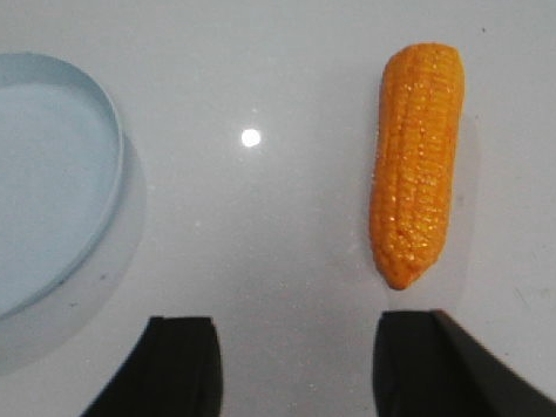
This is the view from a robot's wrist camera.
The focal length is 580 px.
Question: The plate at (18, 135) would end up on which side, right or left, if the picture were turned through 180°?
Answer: right

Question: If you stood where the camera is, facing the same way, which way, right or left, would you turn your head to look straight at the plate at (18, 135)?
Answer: left

